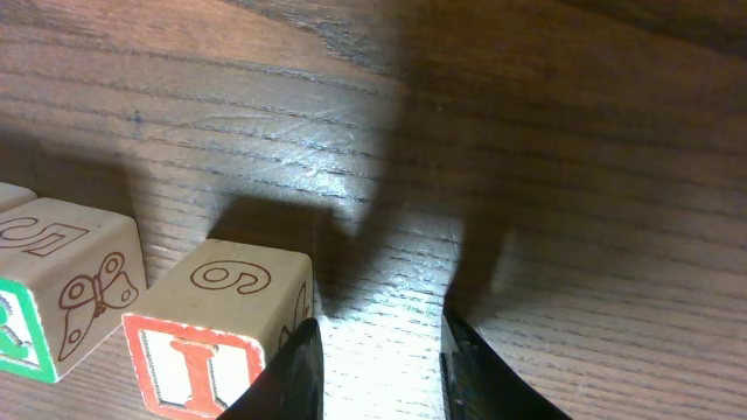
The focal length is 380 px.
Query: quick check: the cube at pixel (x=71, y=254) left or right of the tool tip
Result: left
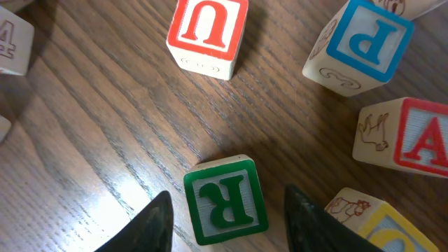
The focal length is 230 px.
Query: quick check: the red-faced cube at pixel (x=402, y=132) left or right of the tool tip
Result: right
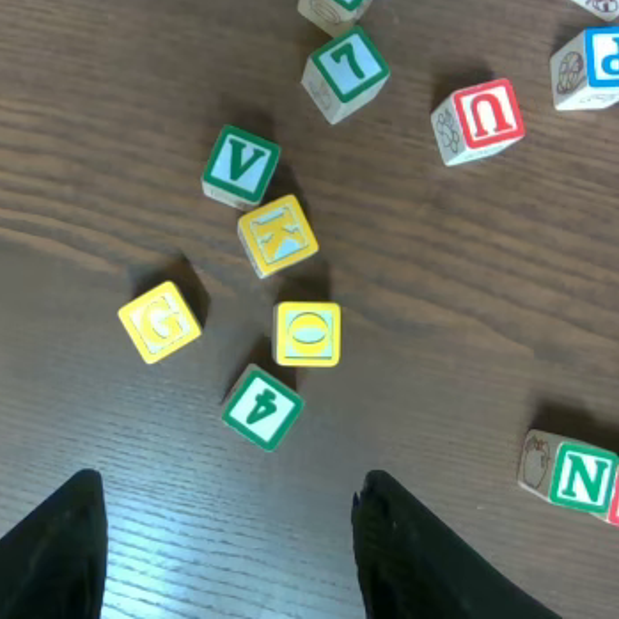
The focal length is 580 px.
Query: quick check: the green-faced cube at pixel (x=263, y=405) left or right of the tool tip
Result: right
